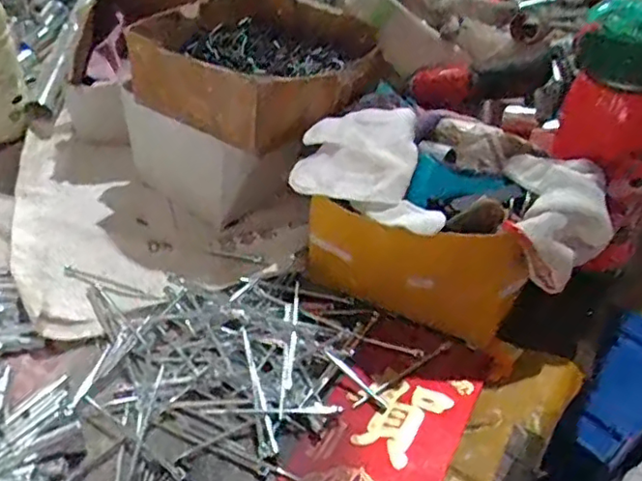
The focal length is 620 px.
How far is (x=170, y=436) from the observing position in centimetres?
39.2

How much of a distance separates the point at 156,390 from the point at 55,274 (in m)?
0.147

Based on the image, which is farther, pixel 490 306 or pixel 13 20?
pixel 13 20

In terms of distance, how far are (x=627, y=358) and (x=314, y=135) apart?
1.878ft

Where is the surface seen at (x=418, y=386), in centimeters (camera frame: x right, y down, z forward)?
(6.6, 9.9, 41.8)

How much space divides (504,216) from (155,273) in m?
0.273

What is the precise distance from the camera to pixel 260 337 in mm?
439

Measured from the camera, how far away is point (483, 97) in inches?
24.67

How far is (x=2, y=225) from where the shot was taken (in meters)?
0.535

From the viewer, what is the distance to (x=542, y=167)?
44.6 centimetres

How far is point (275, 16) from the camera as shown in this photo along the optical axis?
1.918 ft

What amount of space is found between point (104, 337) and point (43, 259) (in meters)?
0.104

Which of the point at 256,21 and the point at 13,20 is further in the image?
the point at 13,20

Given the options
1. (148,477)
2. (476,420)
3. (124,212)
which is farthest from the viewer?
(124,212)

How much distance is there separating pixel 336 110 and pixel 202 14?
163 mm

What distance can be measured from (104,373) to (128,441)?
2.27 inches

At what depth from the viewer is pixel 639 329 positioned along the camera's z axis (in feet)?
2.704

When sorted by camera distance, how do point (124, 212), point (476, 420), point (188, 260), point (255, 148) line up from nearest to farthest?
1. point (476, 420)
2. point (255, 148)
3. point (188, 260)
4. point (124, 212)

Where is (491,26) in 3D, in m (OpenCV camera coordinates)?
(0.181, -0.228, 0.656)

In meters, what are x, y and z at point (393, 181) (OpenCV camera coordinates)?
(0.051, -0.042, 0.436)

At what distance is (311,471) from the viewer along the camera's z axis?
1.224ft

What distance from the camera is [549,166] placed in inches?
17.44
